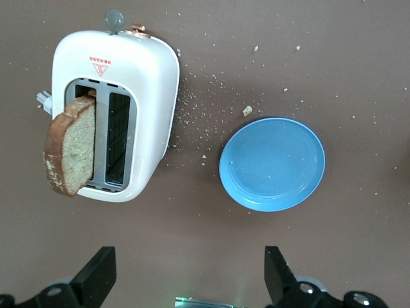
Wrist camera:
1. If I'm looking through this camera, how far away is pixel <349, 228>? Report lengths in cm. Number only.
55.2
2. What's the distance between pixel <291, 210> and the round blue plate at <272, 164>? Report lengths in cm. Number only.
12.5
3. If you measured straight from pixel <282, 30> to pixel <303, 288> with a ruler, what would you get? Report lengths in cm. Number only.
40.4
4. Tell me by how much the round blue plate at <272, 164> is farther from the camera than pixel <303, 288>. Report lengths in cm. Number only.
39.3
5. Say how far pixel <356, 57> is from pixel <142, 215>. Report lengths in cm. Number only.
51.5
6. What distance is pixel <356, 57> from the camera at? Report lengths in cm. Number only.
41.5
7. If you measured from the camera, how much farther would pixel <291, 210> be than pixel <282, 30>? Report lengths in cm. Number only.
13.7
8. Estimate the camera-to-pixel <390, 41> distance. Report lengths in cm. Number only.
40.3
